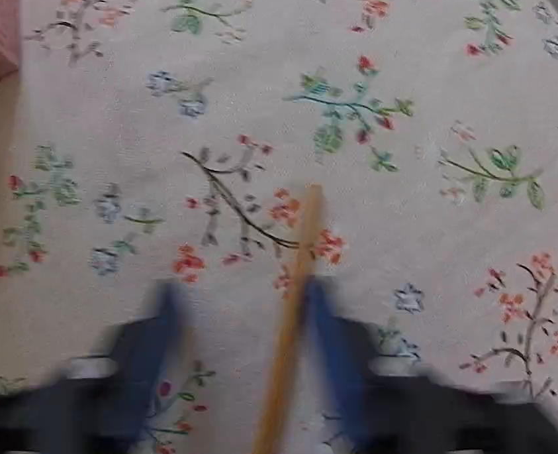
range to point column 363, row 53 (centimeters): 13.9
sensor-to-point column 439, row 414 distance (centimeters): 7.0
point column 109, row 186 / point column 541, row 333 distance (centimeters): 16.5
direct distance point column 439, row 414–point column 73, row 163 (centimeters): 13.7
